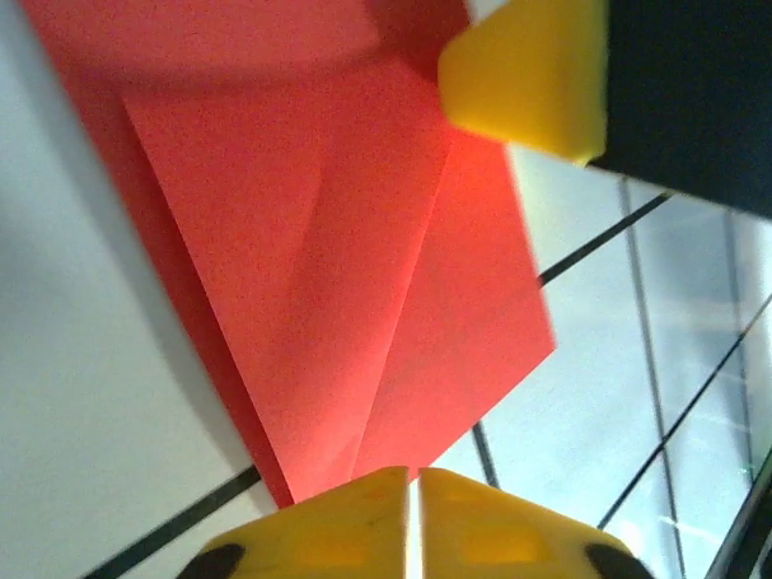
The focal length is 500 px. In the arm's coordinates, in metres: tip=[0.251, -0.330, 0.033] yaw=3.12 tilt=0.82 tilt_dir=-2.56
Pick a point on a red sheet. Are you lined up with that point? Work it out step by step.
Red sheet: pixel (335, 241)
Spot straight below the gripper: (341, 460)
Gap right in the image ~ -0.002 m
Gap up in the image ~ 0.048 m
Image right, in the arm's axes = (cos(yaw), sin(yaw)) = (cos(3.12), sin(3.12)) = (-1.000, 0.022)
Image up, in the arm's axes = (-sin(yaw), cos(yaw)) = (-0.022, -1.000)
Move = gap right * image right + gap up * image up = -0.002 * (-1.000, 0.022) + 0.048 * (-0.022, -1.000) = (0.001, -0.048) m
New position = tip + move = (0.251, -0.330) + (0.001, -0.048) = (0.252, -0.378) m
Distance to move = sqrt(0.001**2 + (-0.048)**2) = 0.048 m
Lined up (within 0.02 m)? 0.048 >= 0.02, so no
